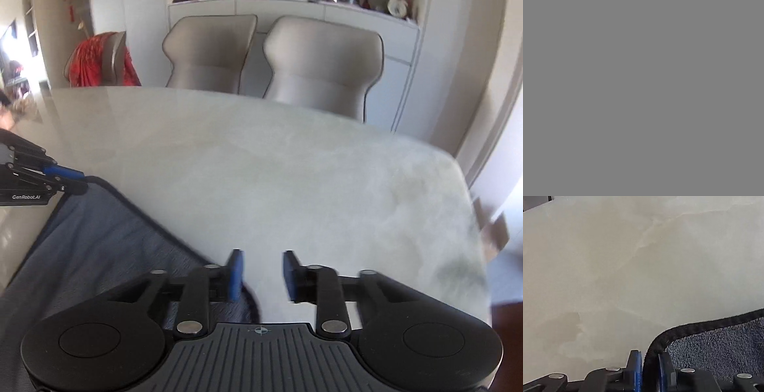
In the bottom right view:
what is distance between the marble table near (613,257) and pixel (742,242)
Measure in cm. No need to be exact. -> 14
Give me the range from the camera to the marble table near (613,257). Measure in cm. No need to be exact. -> 27
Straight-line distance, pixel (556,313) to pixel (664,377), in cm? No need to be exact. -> 15
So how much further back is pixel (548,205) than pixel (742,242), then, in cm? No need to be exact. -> 10
